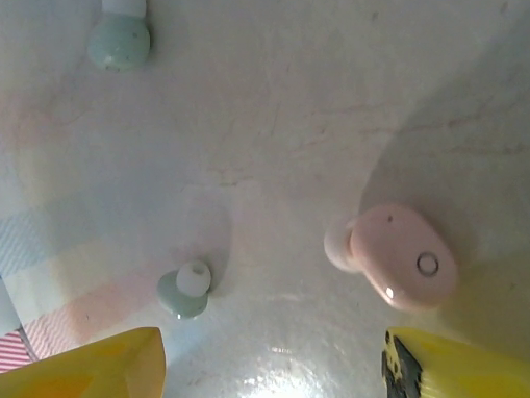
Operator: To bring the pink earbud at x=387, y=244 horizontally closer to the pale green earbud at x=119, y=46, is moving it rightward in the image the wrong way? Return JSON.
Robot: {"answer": "yes"}
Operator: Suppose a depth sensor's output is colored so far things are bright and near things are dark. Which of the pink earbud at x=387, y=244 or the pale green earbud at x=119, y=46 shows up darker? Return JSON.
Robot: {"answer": "the pink earbud"}
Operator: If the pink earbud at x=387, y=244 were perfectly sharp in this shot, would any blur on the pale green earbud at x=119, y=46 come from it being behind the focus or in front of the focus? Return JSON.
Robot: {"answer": "behind the focus"}
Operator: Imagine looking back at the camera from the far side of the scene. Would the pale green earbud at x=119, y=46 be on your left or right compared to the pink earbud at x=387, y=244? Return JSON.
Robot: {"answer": "right"}
